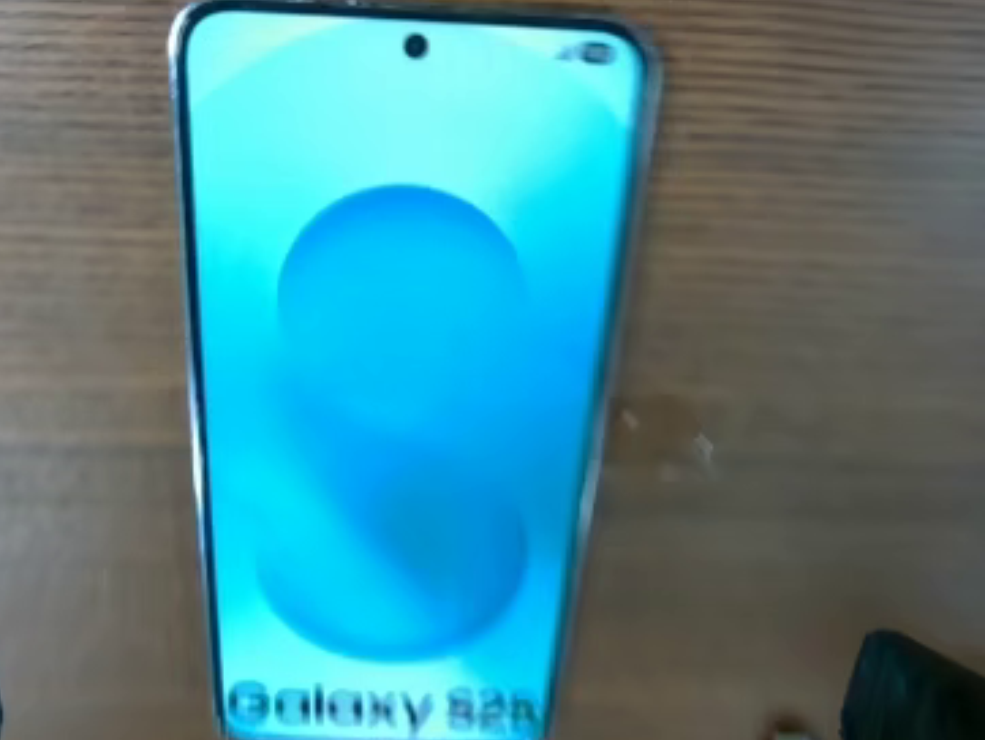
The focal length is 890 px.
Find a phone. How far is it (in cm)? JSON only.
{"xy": [414, 140], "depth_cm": 13.7}
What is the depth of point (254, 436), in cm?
15.8
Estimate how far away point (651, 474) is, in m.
0.173
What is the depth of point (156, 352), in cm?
15.8
